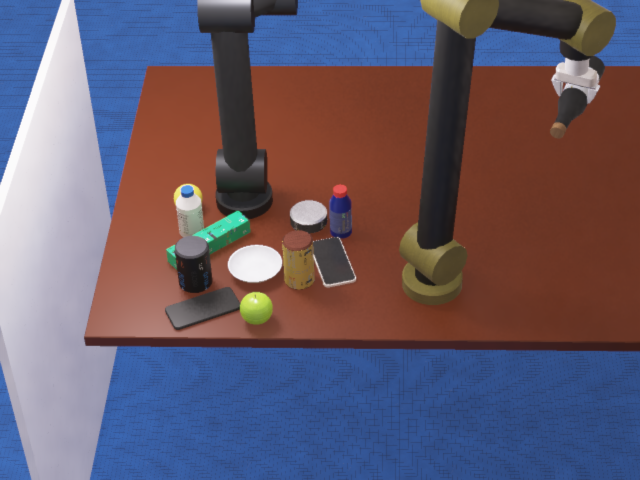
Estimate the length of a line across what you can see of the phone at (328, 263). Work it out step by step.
True size ≈ 7.1 cm
Endpoints: (317, 268), (346, 256)
Size in pixels = √((346 - 317)² + (268 - 256)²) = 31 px
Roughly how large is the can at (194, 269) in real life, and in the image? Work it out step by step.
True size ≈ 12.6 cm
Endpoints: (190, 236), (197, 292)
Size in pixels = √((197 - 190)² + (292 - 236)²) = 56 px
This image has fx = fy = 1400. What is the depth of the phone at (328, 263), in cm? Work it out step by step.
Distance = focal length × true size / size in pixels = 1400 × 7.1 / 31 = 320.6 cm
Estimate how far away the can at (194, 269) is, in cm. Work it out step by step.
Distance = focal length × true size / size in pixels = 1400 × 12.6 / 56 = 315.0 cm
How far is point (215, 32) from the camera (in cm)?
290.8
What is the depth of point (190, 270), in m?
3.009
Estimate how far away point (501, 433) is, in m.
3.908
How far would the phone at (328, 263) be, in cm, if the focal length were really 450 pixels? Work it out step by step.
Distance = focal length × true size / size in pixels = 450 × 7.1 / 31 = 103.1 cm
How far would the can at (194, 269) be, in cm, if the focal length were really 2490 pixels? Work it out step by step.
Distance = focal length × true size / size in pixels = 2490 × 12.6 / 56 = 560.2 cm
